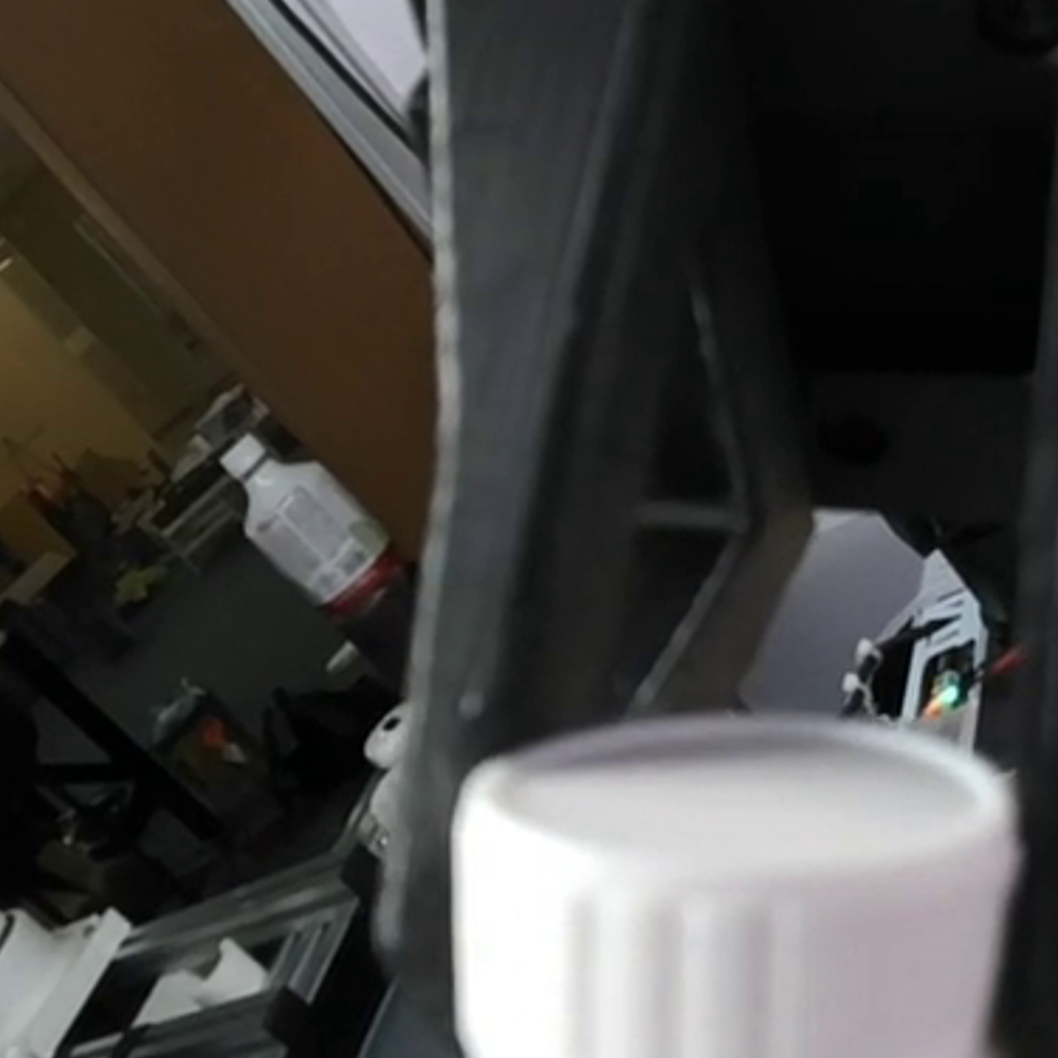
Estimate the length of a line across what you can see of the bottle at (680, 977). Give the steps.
True size: about 2.6 cm
Endpoints: (458, 977), (994, 977)
Size in pixels = 994 - 458 = 536 px
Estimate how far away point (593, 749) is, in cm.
8.3
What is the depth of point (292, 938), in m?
0.847
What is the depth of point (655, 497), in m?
0.130
